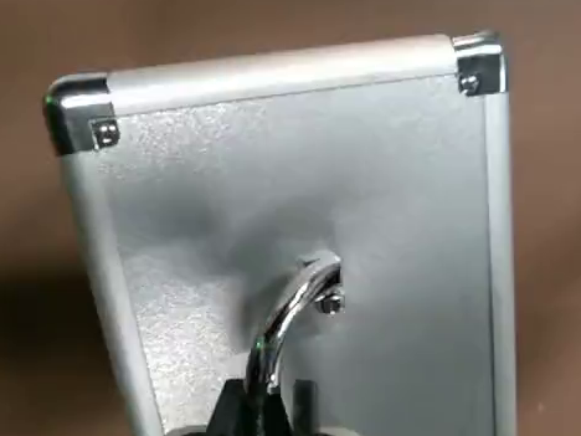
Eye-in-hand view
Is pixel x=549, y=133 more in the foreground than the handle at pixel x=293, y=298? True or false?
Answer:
False
